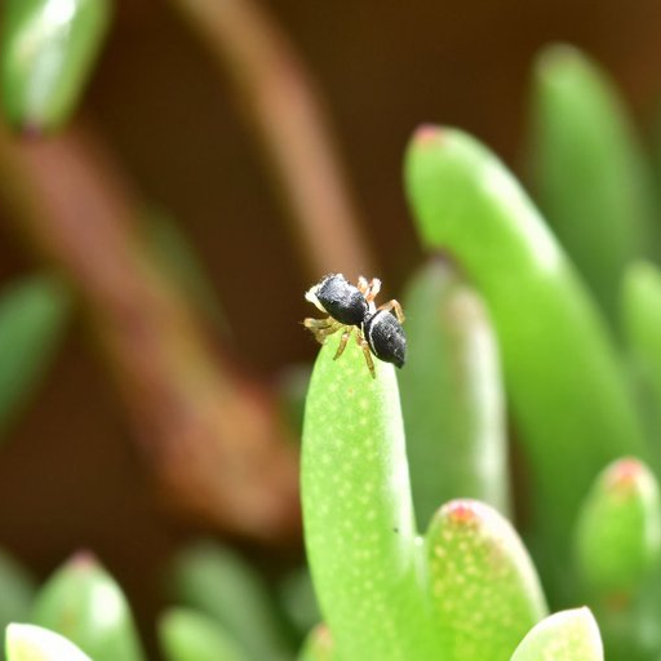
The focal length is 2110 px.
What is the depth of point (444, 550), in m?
0.076
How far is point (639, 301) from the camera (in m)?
0.092
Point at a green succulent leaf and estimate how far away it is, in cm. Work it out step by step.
Position in the image: (531, 328)
Opposite edges: (449, 131), (566, 588)
Span in pixels = sqrt((566 - 449)^2 + (588 - 131)^2) = 472 px
Physical span: about 2.0 cm
Depth = focal length * physical span / span in pixels = 2110 * 2.0 / 472 = 8.9 cm
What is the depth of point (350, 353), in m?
0.072
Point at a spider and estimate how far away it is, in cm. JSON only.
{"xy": [359, 316], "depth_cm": 7.8}
